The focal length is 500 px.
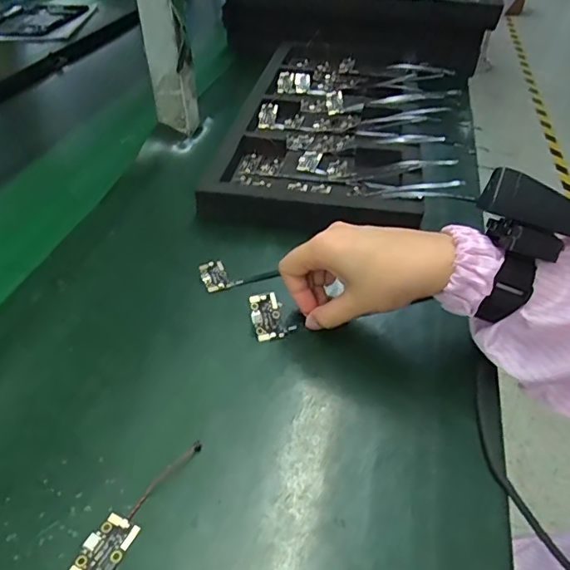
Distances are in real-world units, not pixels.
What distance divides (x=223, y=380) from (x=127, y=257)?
170 millimetres

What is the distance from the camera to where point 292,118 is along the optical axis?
654mm

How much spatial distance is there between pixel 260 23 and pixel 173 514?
757 mm

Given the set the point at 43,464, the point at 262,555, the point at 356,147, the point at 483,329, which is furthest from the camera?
the point at 356,147

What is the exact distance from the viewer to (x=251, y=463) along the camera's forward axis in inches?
12.25

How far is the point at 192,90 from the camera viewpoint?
594 mm

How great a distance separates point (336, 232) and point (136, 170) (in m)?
0.326

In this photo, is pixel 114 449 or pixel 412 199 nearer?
pixel 114 449

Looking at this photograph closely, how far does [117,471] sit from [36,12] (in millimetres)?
1248

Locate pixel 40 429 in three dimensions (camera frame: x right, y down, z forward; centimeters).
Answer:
(-16.0, 9.5, 32.4)

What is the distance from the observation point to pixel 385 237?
334 millimetres

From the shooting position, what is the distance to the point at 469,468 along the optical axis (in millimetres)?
307

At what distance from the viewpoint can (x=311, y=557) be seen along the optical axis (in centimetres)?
27.1

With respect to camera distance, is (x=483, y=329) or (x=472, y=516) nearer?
(x=472, y=516)

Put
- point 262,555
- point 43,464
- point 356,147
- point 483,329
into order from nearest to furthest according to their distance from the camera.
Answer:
1. point 262,555
2. point 43,464
3. point 483,329
4. point 356,147

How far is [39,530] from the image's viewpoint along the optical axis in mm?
280

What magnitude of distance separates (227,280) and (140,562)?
22.8 centimetres

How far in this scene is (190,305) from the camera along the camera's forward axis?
41.4 centimetres

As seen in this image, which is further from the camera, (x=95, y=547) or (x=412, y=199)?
(x=412, y=199)

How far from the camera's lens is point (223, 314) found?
0.405m

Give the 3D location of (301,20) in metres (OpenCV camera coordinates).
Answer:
(0.026, -0.425, 0.797)

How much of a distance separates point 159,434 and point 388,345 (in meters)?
0.191

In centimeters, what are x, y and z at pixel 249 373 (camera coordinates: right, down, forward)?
(-2.6, 6.5, 36.3)
